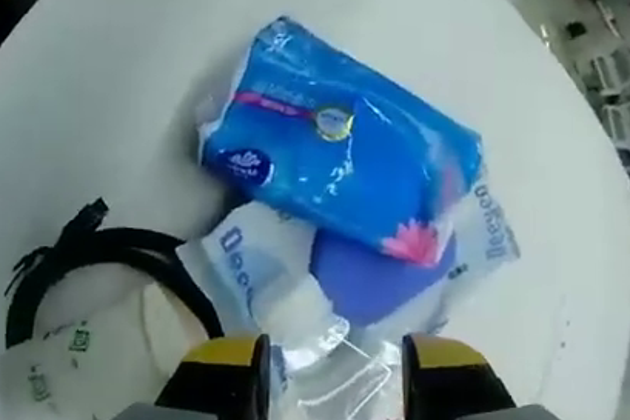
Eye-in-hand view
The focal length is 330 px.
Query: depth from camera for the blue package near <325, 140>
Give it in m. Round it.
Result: Roughly 0.14 meters
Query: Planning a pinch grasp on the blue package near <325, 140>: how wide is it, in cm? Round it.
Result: Roughly 7 centimeters
